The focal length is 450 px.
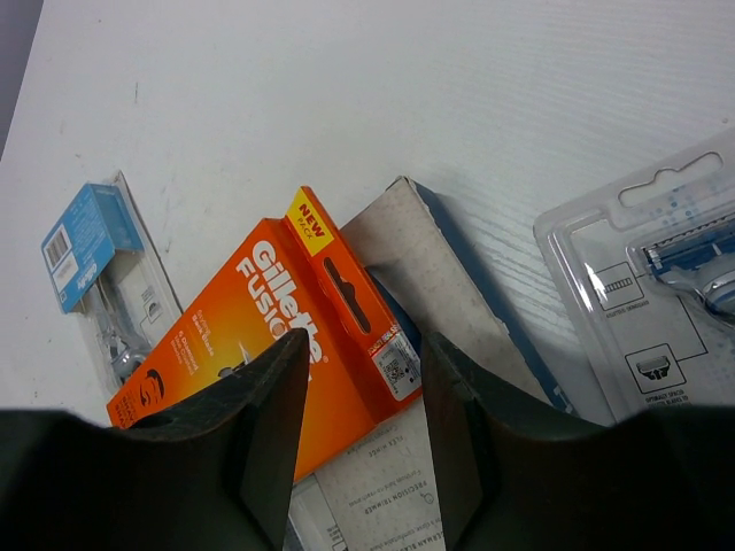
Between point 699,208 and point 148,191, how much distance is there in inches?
13.30

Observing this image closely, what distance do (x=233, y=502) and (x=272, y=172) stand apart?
0.768 feet

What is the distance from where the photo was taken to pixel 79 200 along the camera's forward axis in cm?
34.2

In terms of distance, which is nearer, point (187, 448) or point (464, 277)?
point (187, 448)

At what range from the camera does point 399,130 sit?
0.24 meters

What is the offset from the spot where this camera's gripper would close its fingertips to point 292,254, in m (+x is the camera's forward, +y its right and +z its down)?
(0.042, -0.028, -0.027)

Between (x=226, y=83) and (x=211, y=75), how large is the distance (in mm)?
17

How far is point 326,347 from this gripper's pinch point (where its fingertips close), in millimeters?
31

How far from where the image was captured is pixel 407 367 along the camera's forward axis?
0.16 meters

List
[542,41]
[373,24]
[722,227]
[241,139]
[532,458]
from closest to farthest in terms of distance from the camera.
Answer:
1. [532,458]
2. [722,227]
3. [542,41]
4. [373,24]
5. [241,139]

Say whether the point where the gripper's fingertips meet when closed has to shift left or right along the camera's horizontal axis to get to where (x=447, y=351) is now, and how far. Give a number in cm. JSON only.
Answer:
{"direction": "right", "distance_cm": 2.4}

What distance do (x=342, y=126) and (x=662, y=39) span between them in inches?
6.03

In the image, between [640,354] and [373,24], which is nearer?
[640,354]

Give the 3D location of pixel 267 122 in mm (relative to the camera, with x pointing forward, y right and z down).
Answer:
(284, -62, -96)

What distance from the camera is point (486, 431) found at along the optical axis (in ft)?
0.22

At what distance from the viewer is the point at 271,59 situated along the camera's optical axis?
0.28 m

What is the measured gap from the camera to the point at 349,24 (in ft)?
0.84

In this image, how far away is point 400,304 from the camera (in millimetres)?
195

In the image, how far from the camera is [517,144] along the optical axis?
20.8cm

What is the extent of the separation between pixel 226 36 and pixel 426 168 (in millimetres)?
184

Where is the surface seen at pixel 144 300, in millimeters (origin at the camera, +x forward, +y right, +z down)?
(329, -162, 19)

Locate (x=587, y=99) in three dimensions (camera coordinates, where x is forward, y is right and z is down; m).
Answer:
(0.195, 0.096, -0.076)

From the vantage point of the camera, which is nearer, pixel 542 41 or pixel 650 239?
pixel 650 239

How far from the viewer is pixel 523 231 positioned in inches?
8.05

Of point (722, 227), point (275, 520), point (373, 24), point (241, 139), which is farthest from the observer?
point (241, 139)

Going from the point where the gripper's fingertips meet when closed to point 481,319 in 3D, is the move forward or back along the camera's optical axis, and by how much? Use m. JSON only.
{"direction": "forward", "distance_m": 0.029}

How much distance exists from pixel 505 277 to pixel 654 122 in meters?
0.09
